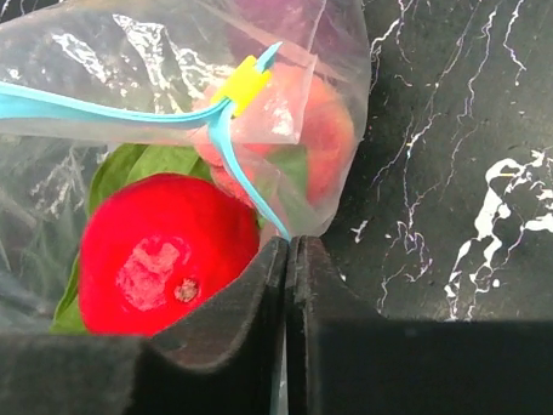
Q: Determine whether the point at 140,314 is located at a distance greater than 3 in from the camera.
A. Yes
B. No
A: A
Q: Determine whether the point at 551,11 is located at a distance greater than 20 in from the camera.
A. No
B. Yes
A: A
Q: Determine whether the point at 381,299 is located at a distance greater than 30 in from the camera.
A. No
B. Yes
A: A
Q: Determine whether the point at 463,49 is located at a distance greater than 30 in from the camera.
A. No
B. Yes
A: A
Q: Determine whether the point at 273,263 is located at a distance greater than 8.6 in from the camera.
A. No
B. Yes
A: A
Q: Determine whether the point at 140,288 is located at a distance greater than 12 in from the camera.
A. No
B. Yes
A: A
